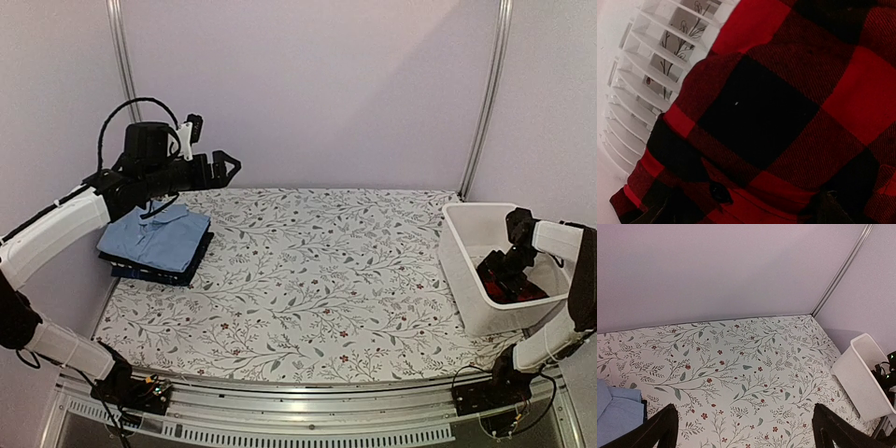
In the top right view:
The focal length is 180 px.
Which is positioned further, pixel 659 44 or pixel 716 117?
pixel 659 44

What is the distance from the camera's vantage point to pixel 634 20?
3.89 inches

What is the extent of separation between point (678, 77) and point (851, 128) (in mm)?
101

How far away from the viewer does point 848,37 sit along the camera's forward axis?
0.065m

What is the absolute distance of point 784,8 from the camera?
0.070 metres

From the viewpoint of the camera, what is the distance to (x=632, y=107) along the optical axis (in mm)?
113

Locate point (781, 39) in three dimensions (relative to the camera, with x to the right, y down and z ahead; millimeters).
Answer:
(16, -32, 73)

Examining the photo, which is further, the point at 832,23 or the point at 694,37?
the point at 694,37

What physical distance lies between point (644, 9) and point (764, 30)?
0.296 feet

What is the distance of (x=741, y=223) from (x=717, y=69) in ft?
0.261

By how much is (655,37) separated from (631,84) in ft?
0.125

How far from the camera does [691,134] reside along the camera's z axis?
0.271ft

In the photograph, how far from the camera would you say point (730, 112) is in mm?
76

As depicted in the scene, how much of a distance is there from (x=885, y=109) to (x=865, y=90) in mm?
14

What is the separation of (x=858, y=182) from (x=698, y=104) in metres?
0.087

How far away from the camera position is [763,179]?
0.081 metres

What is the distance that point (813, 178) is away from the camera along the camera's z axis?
0.252 feet

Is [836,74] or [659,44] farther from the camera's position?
[659,44]

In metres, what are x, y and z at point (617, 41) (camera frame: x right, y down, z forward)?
(-0.101, -0.054, 0.105)

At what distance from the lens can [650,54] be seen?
105 millimetres

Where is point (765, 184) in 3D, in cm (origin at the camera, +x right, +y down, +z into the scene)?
(0.9, 3.5, 8.2)
